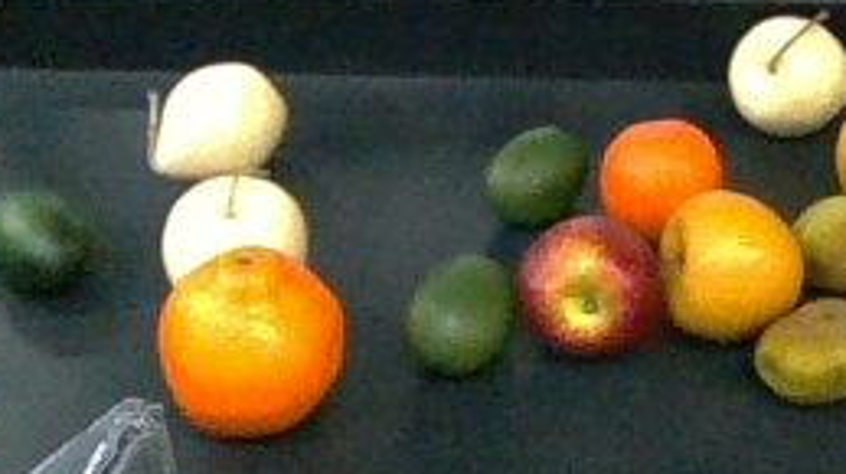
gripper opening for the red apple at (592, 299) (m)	0.080
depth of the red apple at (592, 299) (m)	0.714
